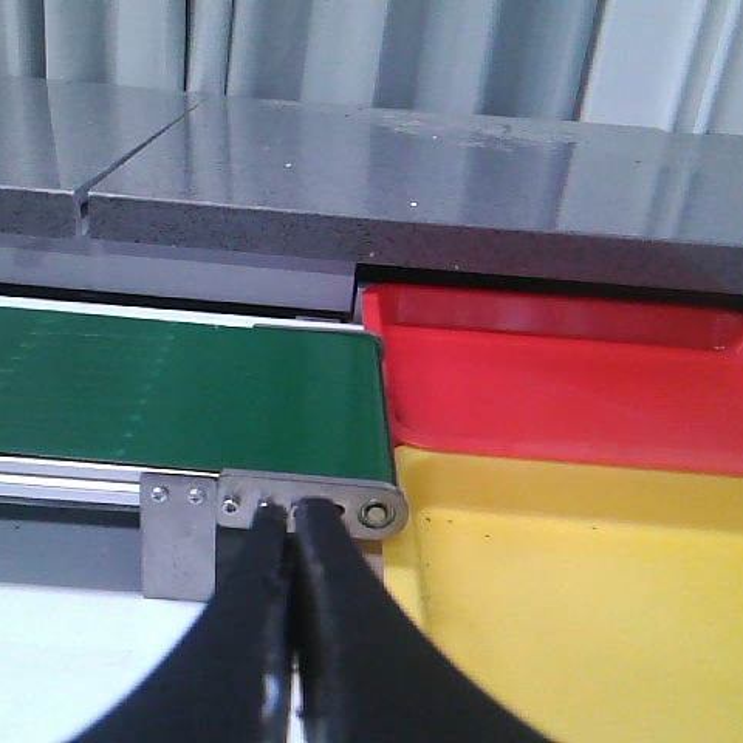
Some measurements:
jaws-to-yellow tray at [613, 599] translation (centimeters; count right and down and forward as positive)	14.7, 16.4, 20.1
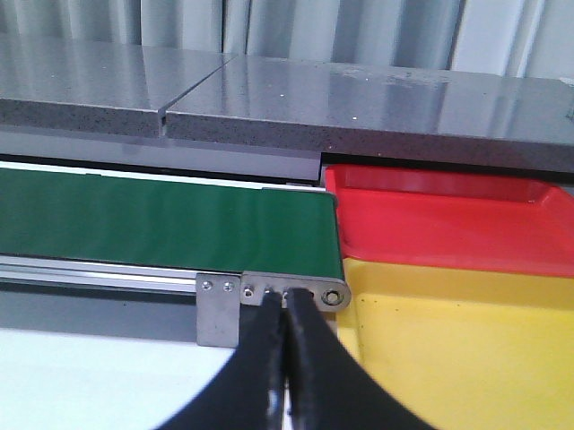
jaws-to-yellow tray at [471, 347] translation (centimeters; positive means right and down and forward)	14.7, 16.5, 20.1
